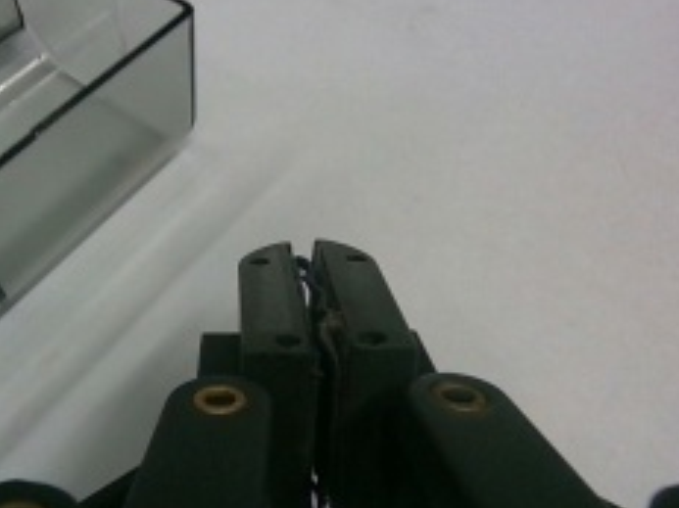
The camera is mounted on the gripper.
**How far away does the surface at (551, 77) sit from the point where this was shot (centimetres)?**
approximately 19.4 cm

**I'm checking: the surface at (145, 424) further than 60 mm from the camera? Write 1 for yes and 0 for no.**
1

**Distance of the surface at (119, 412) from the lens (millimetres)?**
approximately 125 mm

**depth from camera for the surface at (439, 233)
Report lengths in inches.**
approximately 6.3 in

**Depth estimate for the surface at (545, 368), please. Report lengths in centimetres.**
approximately 14.5 cm

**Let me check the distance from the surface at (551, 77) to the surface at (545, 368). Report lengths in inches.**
approximately 3.6 in

